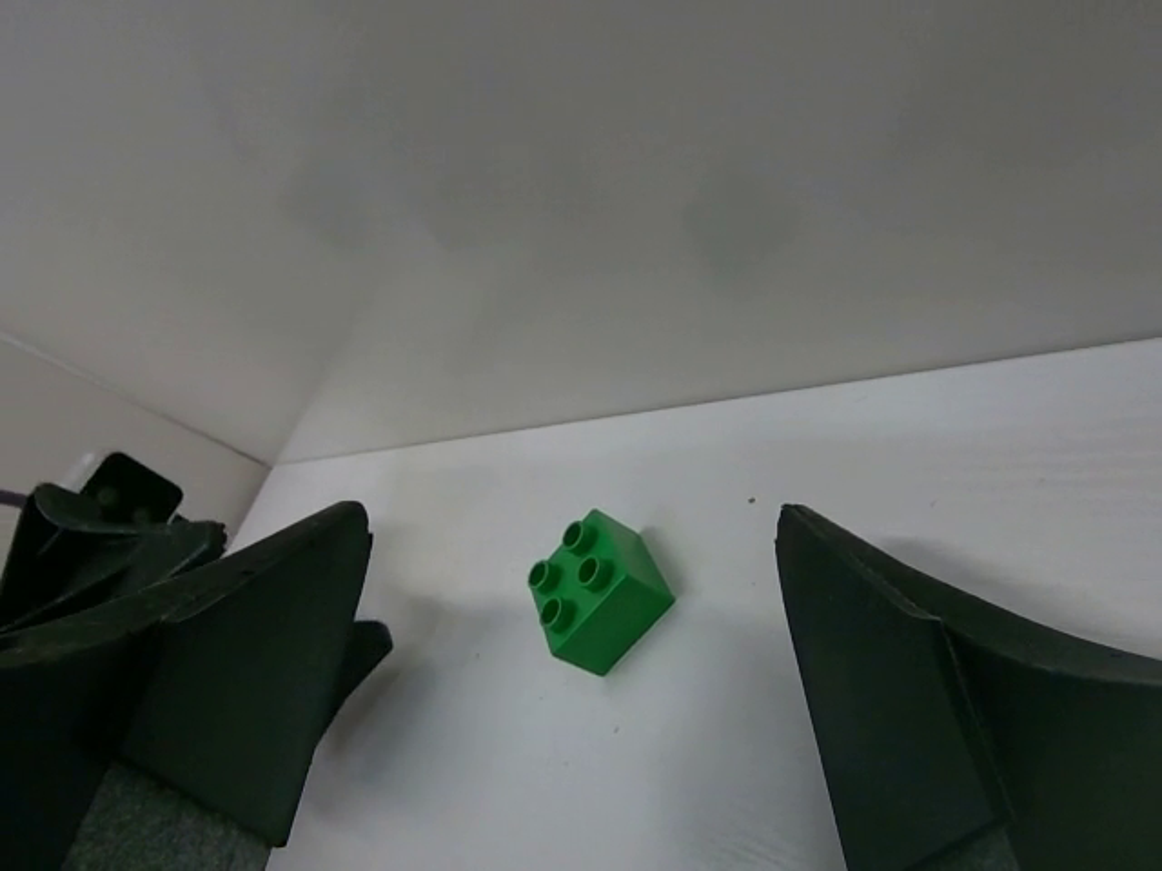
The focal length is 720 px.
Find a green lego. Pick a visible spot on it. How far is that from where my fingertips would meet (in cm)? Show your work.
Where the fingertips would meet: at (568, 522), depth ≈ 14.9 cm
Green lego: at (600, 590), depth ≈ 19.0 cm
Forward = object depth − fingertip depth = 19.0 − 14.9 = 4.1 cm
Right of the fingertips ≈ 0.7 cm
Down from the fingertips ≈ 2.4 cm
Distance = √(forward² + right² + down²) = √(4.1² + 0.7² + 2.4²) = 4.8 cm
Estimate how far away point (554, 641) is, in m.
0.19
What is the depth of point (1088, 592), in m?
0.12
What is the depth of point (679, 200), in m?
0.15
